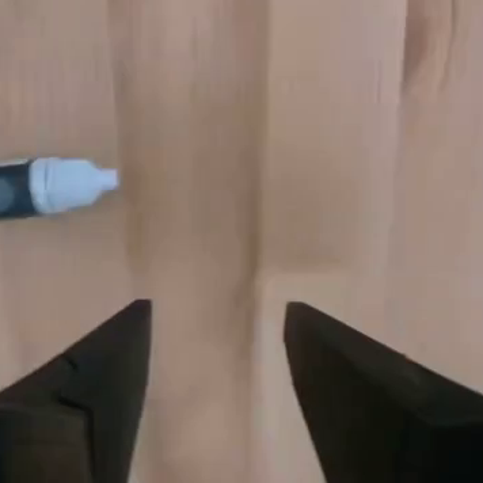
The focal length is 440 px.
How far away is the small vial at column 35, row 186 from the hand's fingertips? Tell me briefly. Answer: Close to 0.072 m.
